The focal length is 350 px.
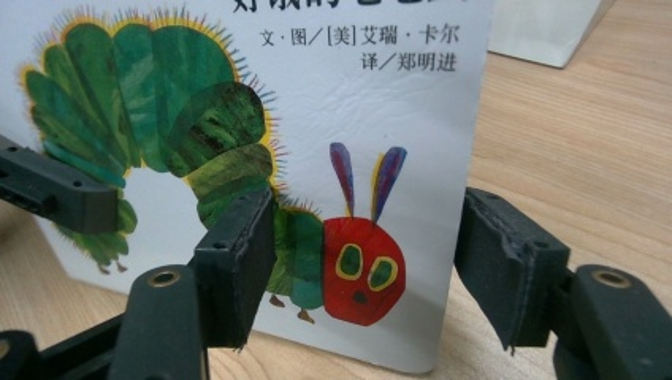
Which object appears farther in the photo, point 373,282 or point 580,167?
point 580,167

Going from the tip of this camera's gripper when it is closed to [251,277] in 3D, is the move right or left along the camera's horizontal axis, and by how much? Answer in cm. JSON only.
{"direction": "left", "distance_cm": 2.7}

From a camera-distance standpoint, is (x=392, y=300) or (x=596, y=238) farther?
(x=596, y=238)

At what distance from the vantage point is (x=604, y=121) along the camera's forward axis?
0.167 meters

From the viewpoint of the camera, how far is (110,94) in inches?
3.77

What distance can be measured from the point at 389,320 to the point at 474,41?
77mm

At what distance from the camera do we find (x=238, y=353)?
0.139 m

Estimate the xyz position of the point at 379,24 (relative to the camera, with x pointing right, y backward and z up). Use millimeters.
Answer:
(9, -67, 33)

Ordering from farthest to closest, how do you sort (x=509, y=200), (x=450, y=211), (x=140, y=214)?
(x=509, y=200) > (x=140, y=214) > (x=450, y=211)

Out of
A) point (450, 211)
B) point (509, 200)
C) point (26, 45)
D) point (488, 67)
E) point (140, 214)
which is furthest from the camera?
point (488, 67)

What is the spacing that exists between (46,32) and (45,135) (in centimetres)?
4.9

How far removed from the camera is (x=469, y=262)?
8.3 centimetres

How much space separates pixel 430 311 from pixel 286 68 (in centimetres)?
7.2

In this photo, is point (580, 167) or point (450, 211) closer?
point (450, 211)

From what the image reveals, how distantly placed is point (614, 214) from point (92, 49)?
0.192m

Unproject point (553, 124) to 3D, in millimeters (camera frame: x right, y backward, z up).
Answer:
(111, -172, 34)

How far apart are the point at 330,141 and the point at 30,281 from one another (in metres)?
0.203

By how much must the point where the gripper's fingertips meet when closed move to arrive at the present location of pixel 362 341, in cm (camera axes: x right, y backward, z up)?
(0.1, -0.8, -4.5)

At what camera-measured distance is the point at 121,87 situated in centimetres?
9.3

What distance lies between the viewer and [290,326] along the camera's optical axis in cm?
12.5

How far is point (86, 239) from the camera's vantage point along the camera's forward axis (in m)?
0.148

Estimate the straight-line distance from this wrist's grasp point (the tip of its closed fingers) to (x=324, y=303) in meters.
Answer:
0.033

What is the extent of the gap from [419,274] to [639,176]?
5.00 inches

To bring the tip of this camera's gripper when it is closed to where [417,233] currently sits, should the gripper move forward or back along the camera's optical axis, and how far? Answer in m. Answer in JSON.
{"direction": "back", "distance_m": 0.027}

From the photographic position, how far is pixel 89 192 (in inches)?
4.63

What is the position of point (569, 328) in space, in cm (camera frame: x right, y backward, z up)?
(4.2, -6.1, -2.5)

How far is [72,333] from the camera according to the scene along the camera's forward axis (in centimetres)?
16.0
